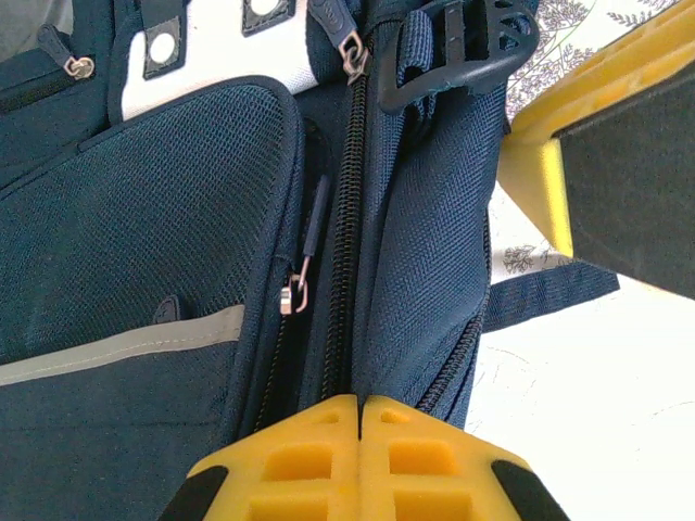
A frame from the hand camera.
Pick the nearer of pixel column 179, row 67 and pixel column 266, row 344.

pixel column 266, row 344

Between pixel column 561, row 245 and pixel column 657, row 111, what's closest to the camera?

pixel column 657, row 111

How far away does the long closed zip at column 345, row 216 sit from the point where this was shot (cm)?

11.6

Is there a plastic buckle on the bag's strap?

Yes, there is a dark plastic buckle near the top of the bag.

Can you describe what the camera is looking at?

The view is a close-up of a navy blue fabric bag with several zips, a mesh-textured pocket and a pale trim strip. It lies on a white surface with a printed plant-like pattern. Yellow gripper fingers reach in from the bottom, and another yellow and dark grey object is at the right.

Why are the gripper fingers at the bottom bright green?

They're yellow, not green.

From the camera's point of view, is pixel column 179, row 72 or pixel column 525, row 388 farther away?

pixel column 525, row 388

